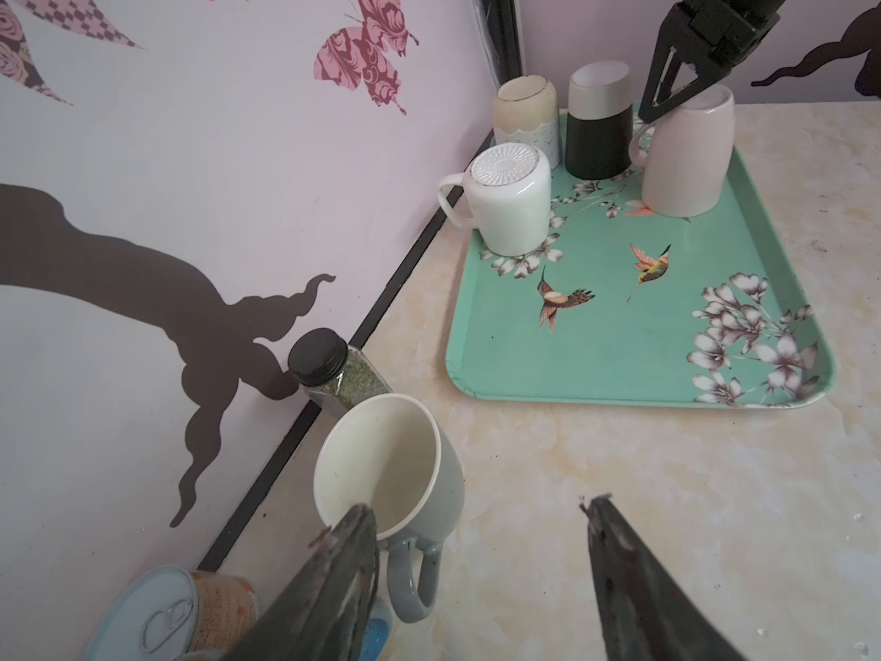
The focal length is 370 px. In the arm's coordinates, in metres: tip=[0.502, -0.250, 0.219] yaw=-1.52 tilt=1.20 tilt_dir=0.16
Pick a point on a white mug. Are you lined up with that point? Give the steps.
White mug: at (507, 194)
Spot straight below the gripper: (556, 606)
Gap right in the picture ≈ 0.009 m (measured parallel to the ground, though from here the point appears left of the landing spot)
Gap up in the picture ≈ 0.299 m
Picture right, in the arm's axes = (cos(yaw), sin(yaw)) = (cos(-1.52), sin(-1.52)) = (0.051, -0.999)
Picture up, in the arm's axes = (-sin(yaw), cos(yaw)) = (0.999, 0.051)
Move = gap right · picture right + gap up · picture up = 0.009 · (0.051, -0.999) + 0.299 · (0.999, 0.051) = (0.299, 0.006) m
Goal = tip + move = (0.502, -0.250) + (0.299, 0.006) = (0.801, -0.244) m
Length of the move = √(0.299² + 0.006²) = 0.299 m
Lined up (within 0.02 m)? 0.299 ≥ 0.02, so no
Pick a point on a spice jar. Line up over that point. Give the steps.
Spice jar: at (336, 372)
Spot straight below the gripper: (556, 606)
Gap right in the picture ≈ -0.134 m
Gap up in the picture ≈ 0.130 m
Picture right, in the arm's axes = (cos(yaw), sin(yaw)) = (cos(-1.52), sin(-1.52)) = (0.051, -0.999)
Picture up, in the arm's axes = (-sin(yaw), cos(yaw)) = (0.999, 0.051)
Move = gap right · picture right + gap up · picture up = -0.134 · (0.051, -0.999) + 0.130 · (0.999, 0.051) = (0.123, 0.140) m
Goal = tip + move = (0.502, -0.250) + (0.123, 0.140) = (0.625, -0.110) m
Length of the move = √(0.123² + 0.140²) = 0.186 m
Lined up already (within 0.02 m)? 0.186 ≥ 0.02, so no
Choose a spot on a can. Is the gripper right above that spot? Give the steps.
Can: at (170, 612)
Spot straight below the gripper: (556, 606)
Gap right in the picture ≈ -0.241 m
Gap up in the picture ≈ 0.001 m
Picture right, in the arm's axes = (cos(yaw), sin(yaw)) = (cos(-1.52), sin(-1.52)) = (0.051, -0.999)
Picture up, in the arm's axes = (-sin(yaw), cos(yaw)) = (0.999, 0.051)
Move = gap right · picture right + gap up · picture up = -0.241 · (0.051, -0.999) + 0.001 · (0.999, 0.051) = (-0.011, 0.241) m
Goal = tip + move = (0.502, -0.250) + (-0.011, 0.241) = (0.491, -0.009) m
Length of the move = √((-0.011)² + 0.241²) = 0.241 m
Lined up (within 0.02 m)? 0.241 ≥ 0.02, so no
